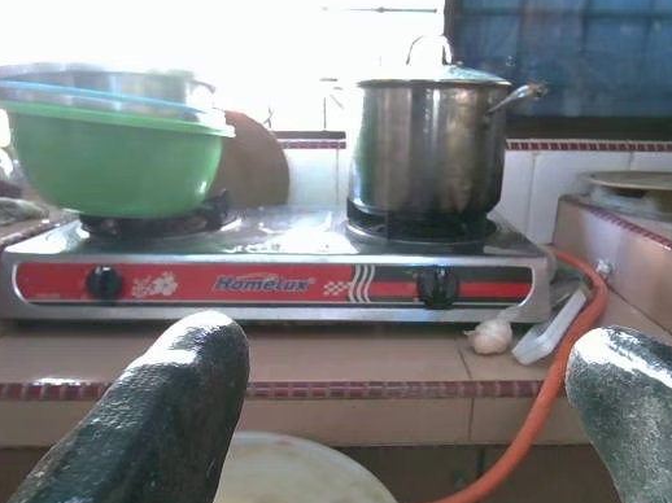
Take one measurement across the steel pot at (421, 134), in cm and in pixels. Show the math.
Actual size ≈ 21.0 cm
Endpoints: (355, 106), (502, 169)
Apparent size = √((502 - 355)² + (169 - 106)²) = 160 px
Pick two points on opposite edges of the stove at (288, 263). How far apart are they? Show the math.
Actual size ≈ 64.5 cm
Endpoints: (0, 262), (552, 265)
Apparent size = √((552 - 0)² + (265 - 262)²) = 552 px
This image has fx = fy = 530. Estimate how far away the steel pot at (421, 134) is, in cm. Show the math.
Distance = focal length × actual size / apparent size = 530 × 21.0 / 160 = 69.6 cm
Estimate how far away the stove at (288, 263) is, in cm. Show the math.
Distance = focal length × actual size / apparent size = 530 × 64.5 / 552 = 61.9 cm
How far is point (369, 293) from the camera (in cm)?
60.9
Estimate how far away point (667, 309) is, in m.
0.648
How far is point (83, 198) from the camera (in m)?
0.622
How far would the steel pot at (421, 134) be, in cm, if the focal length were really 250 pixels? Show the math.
Distance = focal length × actual size / apparent size = 250 × 21.0 / 160 = 32.8 cm
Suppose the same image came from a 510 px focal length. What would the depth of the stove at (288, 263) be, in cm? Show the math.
Distance = focal length × actual size / apparent size = 510 × 64.5 / 552 = 59.6 cm
